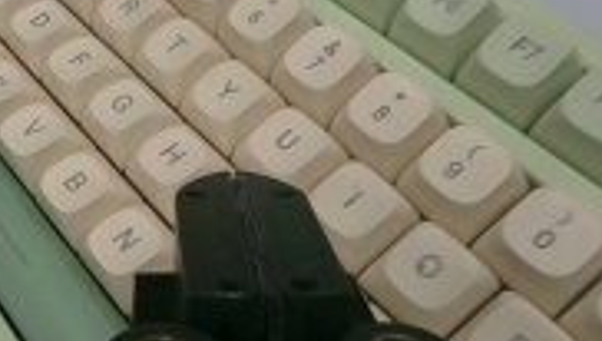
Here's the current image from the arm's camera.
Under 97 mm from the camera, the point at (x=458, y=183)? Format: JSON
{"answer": false}
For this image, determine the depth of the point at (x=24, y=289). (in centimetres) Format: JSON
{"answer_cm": 13.5}
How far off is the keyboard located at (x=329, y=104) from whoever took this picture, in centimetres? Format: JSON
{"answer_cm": 15.4}
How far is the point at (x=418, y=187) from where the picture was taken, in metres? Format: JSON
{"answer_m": 0.142}
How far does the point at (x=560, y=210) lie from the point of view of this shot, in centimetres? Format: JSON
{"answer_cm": 13.4}
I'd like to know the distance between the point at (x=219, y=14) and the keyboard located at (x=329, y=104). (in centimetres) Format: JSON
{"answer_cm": 3.7}
